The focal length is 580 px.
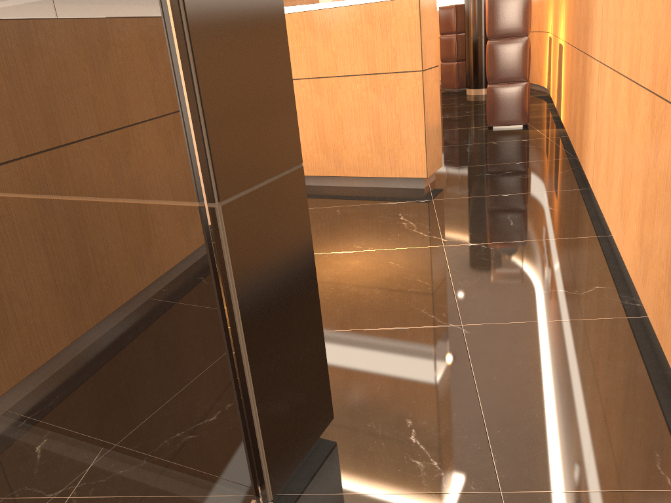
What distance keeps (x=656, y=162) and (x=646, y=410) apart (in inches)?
35.8

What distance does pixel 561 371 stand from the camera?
86.3 inches

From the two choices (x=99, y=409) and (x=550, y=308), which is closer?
(x=99, y=409)

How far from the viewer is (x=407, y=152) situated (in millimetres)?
4671

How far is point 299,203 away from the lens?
1664mm

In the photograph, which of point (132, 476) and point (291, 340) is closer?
point (132, 476)

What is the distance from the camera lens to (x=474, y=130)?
700 cm

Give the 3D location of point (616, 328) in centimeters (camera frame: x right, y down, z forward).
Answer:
(118, 32, 244)

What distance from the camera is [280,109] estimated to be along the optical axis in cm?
154

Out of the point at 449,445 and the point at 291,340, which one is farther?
the point at 449,445

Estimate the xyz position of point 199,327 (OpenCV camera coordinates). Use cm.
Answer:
(-31, 17, 132)

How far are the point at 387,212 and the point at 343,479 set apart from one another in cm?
270

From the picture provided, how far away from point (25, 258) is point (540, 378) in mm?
1847

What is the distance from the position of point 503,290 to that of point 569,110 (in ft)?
11.0

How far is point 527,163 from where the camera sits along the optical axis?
5212 mm

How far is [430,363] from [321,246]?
1.55 meters

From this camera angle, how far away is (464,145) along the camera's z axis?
6.24 m

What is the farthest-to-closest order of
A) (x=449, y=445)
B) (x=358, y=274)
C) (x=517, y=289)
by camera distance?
(x=358, y=274)
(x=517, y=289)
(x=449, y=445)

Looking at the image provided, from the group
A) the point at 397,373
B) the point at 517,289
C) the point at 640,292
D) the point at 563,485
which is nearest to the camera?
the point at 563,485

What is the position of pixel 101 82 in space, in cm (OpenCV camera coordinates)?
(-40, -29, 100)

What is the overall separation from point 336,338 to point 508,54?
16.8ft

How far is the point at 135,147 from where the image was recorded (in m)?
1.09

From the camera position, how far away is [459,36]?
34.6ft
